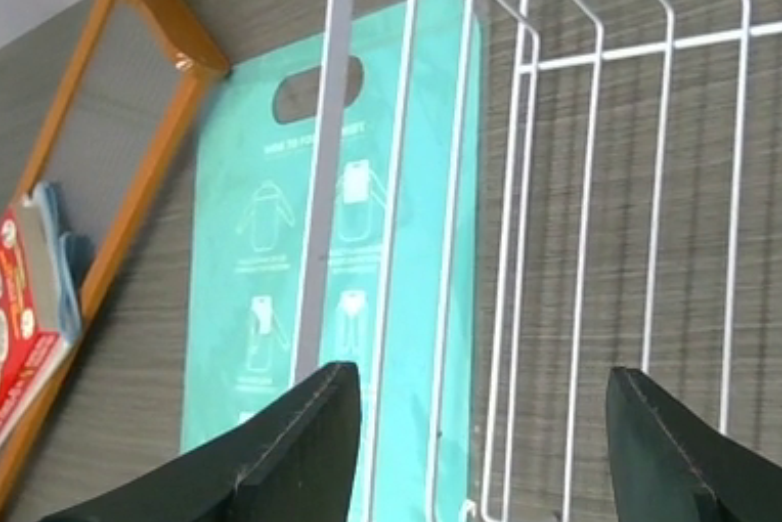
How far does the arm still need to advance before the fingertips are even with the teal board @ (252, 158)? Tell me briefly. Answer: Roughly 0.303 m.
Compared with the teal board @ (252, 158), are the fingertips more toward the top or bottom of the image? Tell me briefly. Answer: The fingertips are nearer the bottom of the image than the teal board @ (252, 158).
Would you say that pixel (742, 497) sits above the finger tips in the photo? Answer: No.
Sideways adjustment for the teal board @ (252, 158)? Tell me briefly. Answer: Roughly 0.151 m left.
